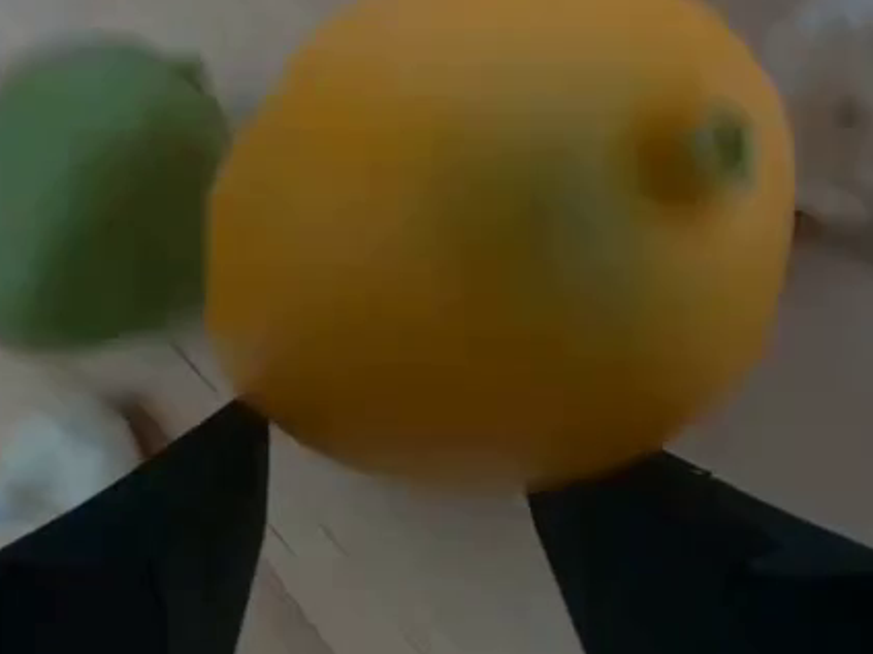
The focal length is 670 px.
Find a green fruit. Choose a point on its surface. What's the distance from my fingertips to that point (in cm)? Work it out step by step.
Where the fingertips would meet: at (404, 420), depth ~ 10.9 cm
Green fruit: at (81, 194), depth ~ 10.7 cm
Forward = object depth - fingertip depth = 10.7 - 10.9 = -0.2 cm
Right of the fingertips ~ -5.2 cm
Down from the fingertips ~ -3.6 cm
Total distance = sqrt(forward**2 + right**2 + down**2) = sqrt((-0.2)**2 + (-5.2)**2 + (-3.6)**2) = 6.3 cm
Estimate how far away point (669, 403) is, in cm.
7.0
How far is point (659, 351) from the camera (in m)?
0.07
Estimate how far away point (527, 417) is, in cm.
7.1
